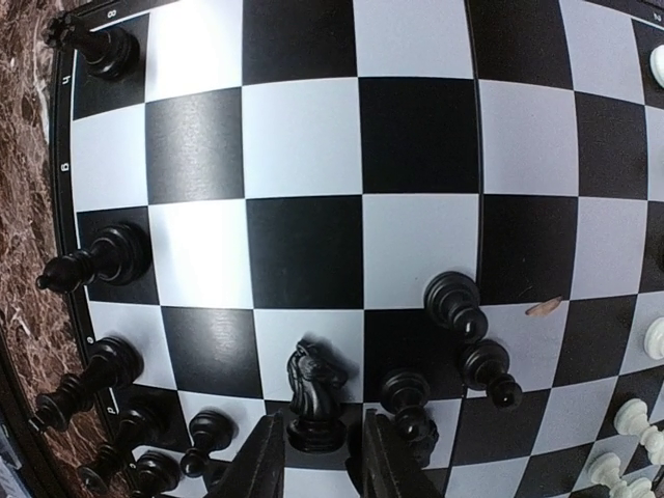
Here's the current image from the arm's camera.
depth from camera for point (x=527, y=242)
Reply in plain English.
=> I'd say 9cm.
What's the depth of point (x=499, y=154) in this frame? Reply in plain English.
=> 9cm or so.
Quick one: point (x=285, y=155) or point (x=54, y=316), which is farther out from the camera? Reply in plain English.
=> My answer is point (x=54, y=316).
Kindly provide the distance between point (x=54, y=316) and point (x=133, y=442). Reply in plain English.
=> My estimate is 7cm.
